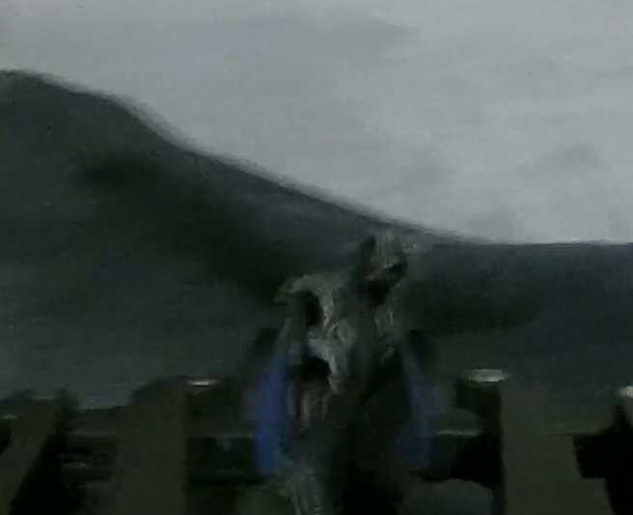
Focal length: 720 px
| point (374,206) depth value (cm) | 24 |
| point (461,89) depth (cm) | 28 |
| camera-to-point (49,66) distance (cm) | 20 |
